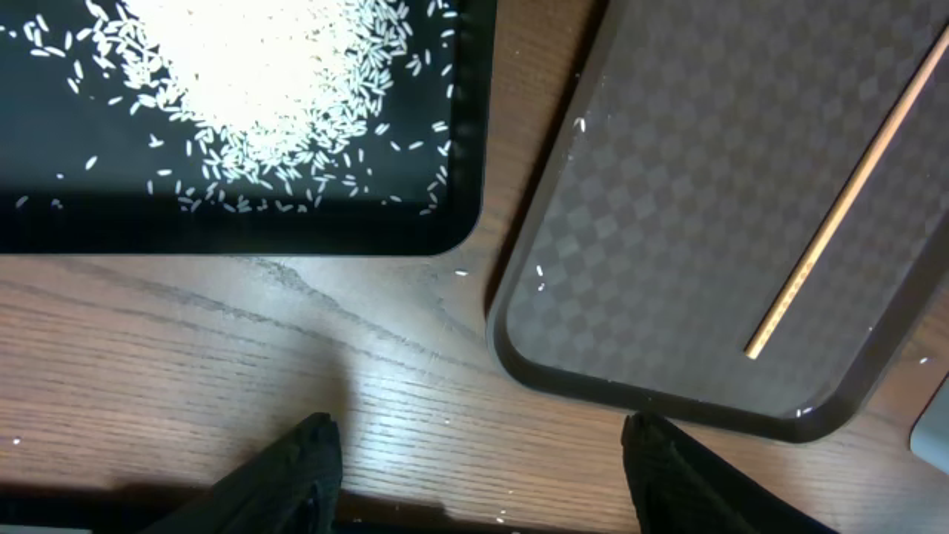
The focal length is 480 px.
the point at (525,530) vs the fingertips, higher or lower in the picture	lower
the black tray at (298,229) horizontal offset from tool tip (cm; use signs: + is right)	-9
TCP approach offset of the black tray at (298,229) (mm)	147
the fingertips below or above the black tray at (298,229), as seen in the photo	below
